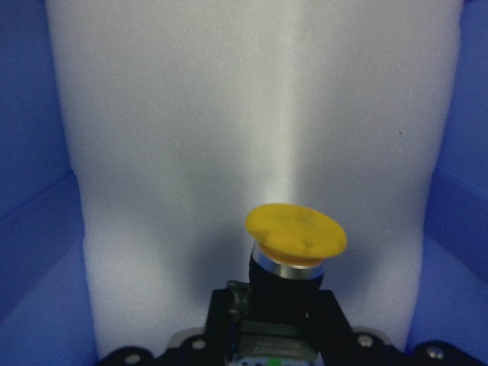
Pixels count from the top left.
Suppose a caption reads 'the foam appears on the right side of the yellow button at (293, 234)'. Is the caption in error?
Yes.

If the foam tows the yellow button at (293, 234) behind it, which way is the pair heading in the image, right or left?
Left.

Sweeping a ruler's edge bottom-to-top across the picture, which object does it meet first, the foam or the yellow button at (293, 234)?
The yellow button.

